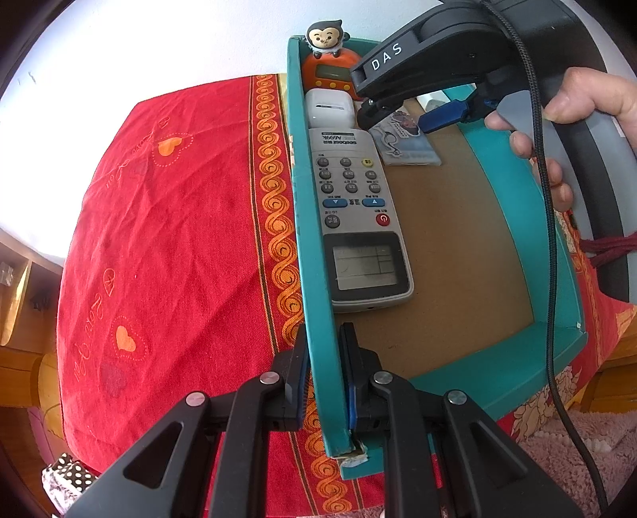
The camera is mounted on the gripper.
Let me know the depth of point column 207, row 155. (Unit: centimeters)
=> Roughly 18 cm from the viewpoint.
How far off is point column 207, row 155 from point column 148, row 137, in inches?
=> 3 in
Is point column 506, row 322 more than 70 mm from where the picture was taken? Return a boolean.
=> True
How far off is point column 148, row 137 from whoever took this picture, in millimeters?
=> Roughly 176 mm.
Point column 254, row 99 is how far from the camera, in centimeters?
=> Roughly 21 cm.
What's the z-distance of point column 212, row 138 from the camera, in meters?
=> I'd estimate 0.19 m.
